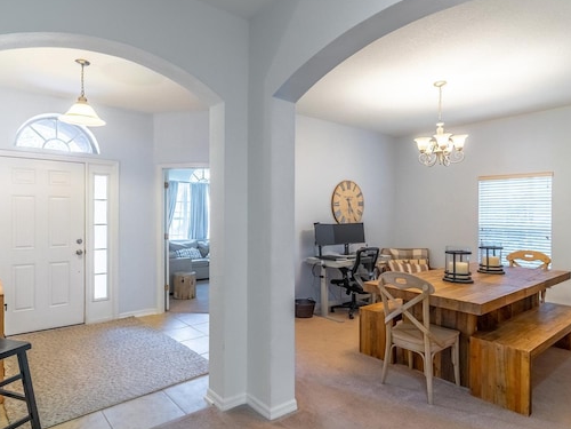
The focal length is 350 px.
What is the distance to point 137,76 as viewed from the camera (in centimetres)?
340

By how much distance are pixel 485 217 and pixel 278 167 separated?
4270 mm

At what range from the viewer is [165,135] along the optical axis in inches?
191

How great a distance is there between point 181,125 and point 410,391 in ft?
13.7

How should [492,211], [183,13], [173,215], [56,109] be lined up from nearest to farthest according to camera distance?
[183,13] < [56,109] < [492,211] < [173,215]

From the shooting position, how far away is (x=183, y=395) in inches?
106

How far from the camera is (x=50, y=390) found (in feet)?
8.77

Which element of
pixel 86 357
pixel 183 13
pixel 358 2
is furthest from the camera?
pixel 86 357

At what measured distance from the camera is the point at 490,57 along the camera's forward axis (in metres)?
3.08

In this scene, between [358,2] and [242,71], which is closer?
[358,2]

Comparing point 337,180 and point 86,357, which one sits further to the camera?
point 337,180

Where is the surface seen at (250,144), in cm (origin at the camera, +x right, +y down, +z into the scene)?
(-26, -51, 252)

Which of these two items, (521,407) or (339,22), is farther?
(521,407)

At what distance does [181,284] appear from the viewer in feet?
18.9

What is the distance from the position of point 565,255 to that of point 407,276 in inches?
130

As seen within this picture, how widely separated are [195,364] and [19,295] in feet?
7.78

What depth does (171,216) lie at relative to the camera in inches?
345

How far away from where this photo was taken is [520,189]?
5004 millimetres

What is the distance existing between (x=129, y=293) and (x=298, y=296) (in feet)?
7.70

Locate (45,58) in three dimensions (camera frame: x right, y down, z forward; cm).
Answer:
(-216, -140, 300)

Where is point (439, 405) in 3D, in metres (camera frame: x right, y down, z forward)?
(1.12, 1.39, 2.61)

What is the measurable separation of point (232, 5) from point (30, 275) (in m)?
3.77

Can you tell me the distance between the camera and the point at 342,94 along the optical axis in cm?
403
